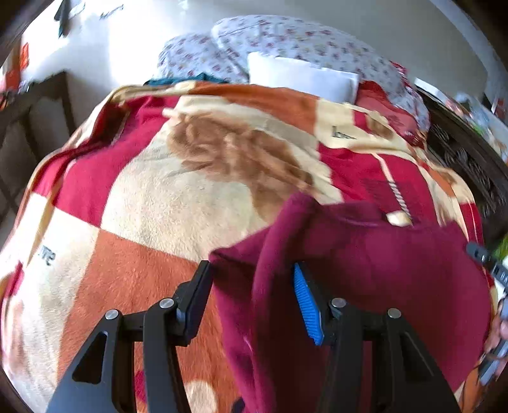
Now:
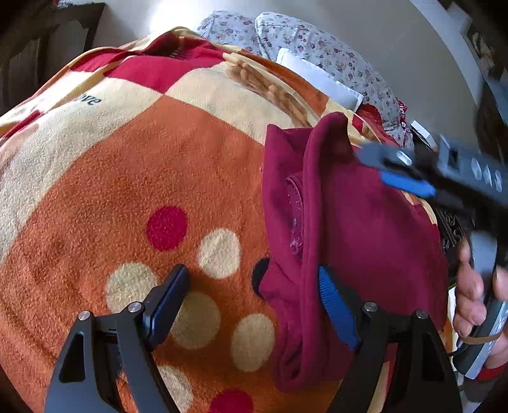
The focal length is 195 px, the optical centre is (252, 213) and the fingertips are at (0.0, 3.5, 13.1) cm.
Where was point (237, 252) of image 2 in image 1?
[213, 398]
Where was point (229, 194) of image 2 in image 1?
[193, 346]
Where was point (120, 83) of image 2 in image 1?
[65, 220]
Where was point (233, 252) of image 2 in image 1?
[209, 398]
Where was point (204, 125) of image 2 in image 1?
[145, 267]
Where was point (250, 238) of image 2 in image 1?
[224, 382]
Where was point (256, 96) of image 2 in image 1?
[198, 181]
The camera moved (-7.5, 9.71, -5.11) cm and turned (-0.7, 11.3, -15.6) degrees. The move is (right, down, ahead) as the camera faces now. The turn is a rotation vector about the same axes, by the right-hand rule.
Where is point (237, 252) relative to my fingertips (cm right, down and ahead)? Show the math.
Match in image 1: (213, 398)
Lens distortion: too large to triangulate
Estimated depth ≈ 13.7 cm
Right of the camera = (x − centre x) × depth ÷ focal length = (237 − 252) × 13.7 ÷ 195 = -1.1 cm
Down from the camera = (y − centre y) × depth ÷ focal length = (252 − 213) × 13.7 ÷ 195 = 2.7 cm
Offset = (right, down, depth) − fingertips = (-1.1, 2.7, 13.7) − (0.0, 3.5, 13.1) = (-1.1, -0.8, 0.6) cm
Is that point where the fingertips would close? maybe
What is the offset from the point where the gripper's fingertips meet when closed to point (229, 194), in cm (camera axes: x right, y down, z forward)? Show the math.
Match in image 1: (193, 346)
Lens distortion: too large to triangulate
Estimated depth ≈ 15.7 cm
Right of the camera = (x − centre x) × depth ÷ focal length = (229 − 252) × 15.7 ÷ 195 = -1.9 cm
Down from the camera = (y − centre y) × depth ÷ focal length = (194 − 213) × 15.7 ÷ 195 = -1.5 cm
Offset = (right, down, depth) − fingertips = (-1.9, -1.5, 15.7) − (0.0, 3.5, 13.1) = (-1.9, -5.0, 2.6) cm
Is that point where the fingertips would close? no
